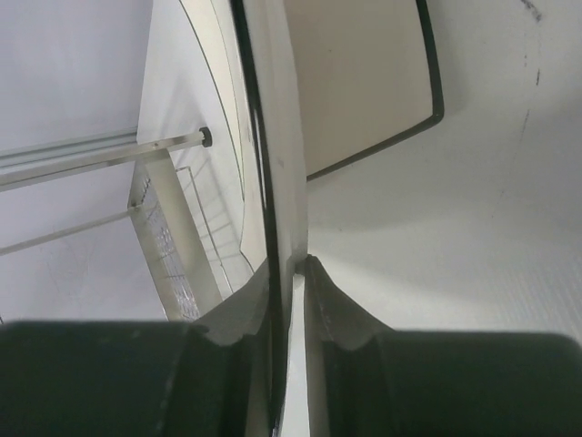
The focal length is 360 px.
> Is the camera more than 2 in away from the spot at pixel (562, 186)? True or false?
true
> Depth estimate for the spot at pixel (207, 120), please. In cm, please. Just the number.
40.9
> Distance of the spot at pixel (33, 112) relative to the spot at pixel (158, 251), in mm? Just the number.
335
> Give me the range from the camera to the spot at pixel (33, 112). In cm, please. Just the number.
63.1
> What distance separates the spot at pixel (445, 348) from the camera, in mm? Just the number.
32
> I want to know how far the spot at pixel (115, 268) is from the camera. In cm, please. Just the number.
82.6
